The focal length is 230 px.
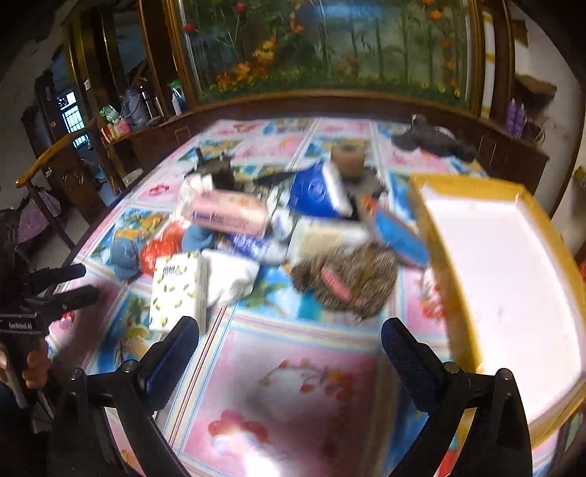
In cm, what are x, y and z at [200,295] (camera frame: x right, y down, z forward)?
(-7.8, 3.7, 18.3)

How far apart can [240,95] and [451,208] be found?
1396 mm

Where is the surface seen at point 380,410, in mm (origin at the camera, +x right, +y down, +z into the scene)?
(66, 114, 125)

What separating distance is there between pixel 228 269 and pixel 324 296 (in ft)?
0.292

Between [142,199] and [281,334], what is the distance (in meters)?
0.372

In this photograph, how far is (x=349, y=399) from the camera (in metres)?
0.135

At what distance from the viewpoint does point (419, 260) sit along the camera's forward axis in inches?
7.46

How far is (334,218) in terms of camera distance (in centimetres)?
18.2

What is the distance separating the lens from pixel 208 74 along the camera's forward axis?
1084mm

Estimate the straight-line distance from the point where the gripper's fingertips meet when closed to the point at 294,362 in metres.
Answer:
0.058

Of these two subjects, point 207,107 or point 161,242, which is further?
point 207,107

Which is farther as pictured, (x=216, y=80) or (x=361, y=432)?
(x=216, y=80)

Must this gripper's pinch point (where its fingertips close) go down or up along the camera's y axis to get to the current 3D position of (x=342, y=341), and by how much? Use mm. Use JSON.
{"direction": "down", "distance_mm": 34}

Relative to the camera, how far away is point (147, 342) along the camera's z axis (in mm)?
178

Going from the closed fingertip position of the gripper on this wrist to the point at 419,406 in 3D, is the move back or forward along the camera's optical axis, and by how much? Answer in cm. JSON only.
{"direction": "back", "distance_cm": 7.0}

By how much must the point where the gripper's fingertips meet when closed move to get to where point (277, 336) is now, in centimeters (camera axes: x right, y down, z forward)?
(-1.1, 3.2, 4.8)

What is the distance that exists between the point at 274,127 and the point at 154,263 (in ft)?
1.594

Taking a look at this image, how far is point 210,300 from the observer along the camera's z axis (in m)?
0.193

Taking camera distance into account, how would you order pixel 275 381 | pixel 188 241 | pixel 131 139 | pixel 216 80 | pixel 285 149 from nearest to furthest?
pixel 275 381 < pixel 188 241 < pixel 285 149 < pixel 216 80 < pixel 131 139

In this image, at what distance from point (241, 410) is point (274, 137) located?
51.9cm

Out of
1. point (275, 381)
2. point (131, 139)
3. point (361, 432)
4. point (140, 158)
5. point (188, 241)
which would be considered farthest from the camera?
point (140, 158)

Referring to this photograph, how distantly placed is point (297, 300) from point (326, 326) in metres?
0.036

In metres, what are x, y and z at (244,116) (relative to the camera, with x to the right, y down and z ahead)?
(-0.285, -0.861, 1.214)

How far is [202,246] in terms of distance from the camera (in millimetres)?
225

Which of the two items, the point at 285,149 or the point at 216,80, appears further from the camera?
the point at 216,80

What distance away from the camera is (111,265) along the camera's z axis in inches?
10.10

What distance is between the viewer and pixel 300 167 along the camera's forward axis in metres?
0.356
